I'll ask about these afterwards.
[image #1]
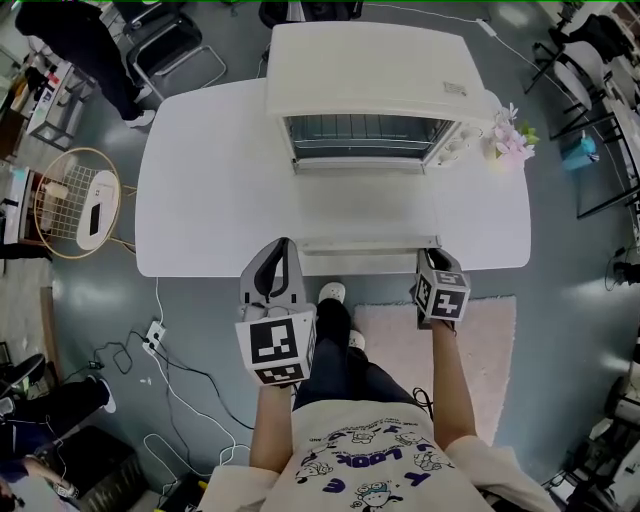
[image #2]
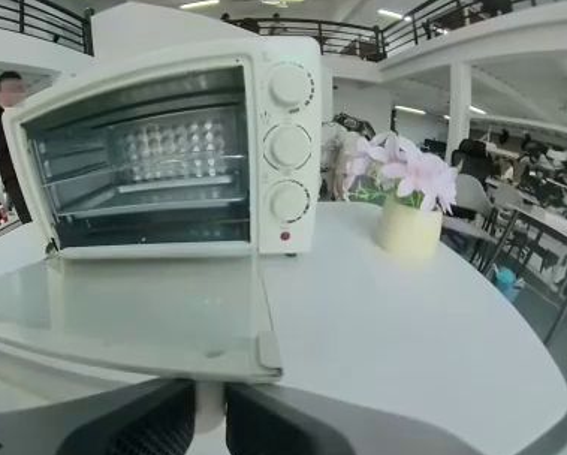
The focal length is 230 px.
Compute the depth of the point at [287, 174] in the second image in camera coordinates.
Roughly 0.263 m.
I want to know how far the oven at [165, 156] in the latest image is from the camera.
I'd estimate 0.443 m.
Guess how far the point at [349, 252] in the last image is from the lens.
0.373 m or so.
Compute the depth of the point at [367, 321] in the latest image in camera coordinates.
0.233 m, roughly.
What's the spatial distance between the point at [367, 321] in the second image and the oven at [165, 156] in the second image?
The distance is about 0.479 m.
